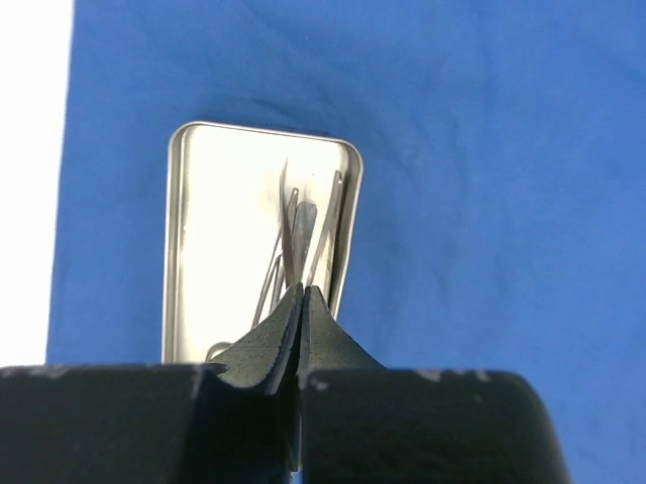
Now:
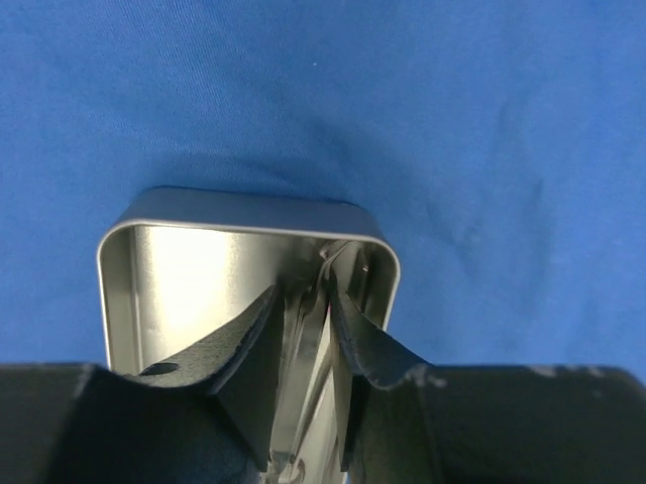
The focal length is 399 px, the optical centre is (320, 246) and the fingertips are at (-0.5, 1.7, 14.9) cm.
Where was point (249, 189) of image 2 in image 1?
[265, 122]
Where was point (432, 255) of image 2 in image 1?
[387, 174]
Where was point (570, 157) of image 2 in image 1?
[474, 105]
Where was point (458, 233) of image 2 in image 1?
[404, 157]
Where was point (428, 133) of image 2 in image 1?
[381, 84]
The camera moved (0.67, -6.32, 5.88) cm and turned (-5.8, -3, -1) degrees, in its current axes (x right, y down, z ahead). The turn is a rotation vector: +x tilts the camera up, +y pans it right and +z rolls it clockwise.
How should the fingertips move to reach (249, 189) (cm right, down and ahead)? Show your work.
Match in image 1: (265, 122)
Lens distortion: small
With the camera's turn undone = (265, 122) rotated by (5.8, 3, 1) degrees = (287, 76)
Shift in y = 76 − 189 = -113 px
Pixels from centre = 76 − 246 = -170 px
Depth = (focal length × move down − pixels from centre × move ahead) / shift = (399 × (-6.32) − (-170) × 5.88) / (-113) = (-2521.68 − (-999.6)) / (-113) = -1522.08 / (-113) = 13.5 cm
Right of the camera = (x − centre x) × depth / focal length = (249 − 320) × 13.5 / 399 = -2.4 cm
Down from the camera = (y − centre y) × depth / focal length = (189 − 246) × 13.5 / 399 = -1.9 cm
From the fingertips = (right, down, depth) − fingertips = (-2.4, -1.9, 13.5) − (-0.5, 1.7, 14.9) = (-1.9, -3.6, -1.4) cm
Is that point where the fingertips would close? no
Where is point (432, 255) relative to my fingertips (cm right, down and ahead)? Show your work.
Match in image 1: (387, 174)
Lens distortion: small
With the camera's turn undone = (387, 174) rotated by (5.8, 3, 1) degrees = (412, 132)
Shift in y = 132 − 255 = -123 px
Pixels from centre = 132 − 246 = -114 px
Depth = (focal length × move down − pixels from centre × move ahead) / shift = (399 × (-6.32) − (-114) × 5.88) / (-123) = (-2521.68 − (-670.32)) / (-123) = -1851.36 / (-123) = 15.1 cm
Right of the camera = (x − centre x) × depth / focal length = (432 − 320) × 15.1 / 399 = 4.2 cm
Down from the camera = (y − centre y) × depth / focal length = (255 − 246) × 15.1 / 399 = 0.3 cm
From the fingertips = (right, down, depth) − fingertips = (4.2, 0.3, 15.1) − (-0.5, 1.7, 14.9) = (4.7, -1.4, 0.2) cm
Is that point where the fingertips would close? maybe
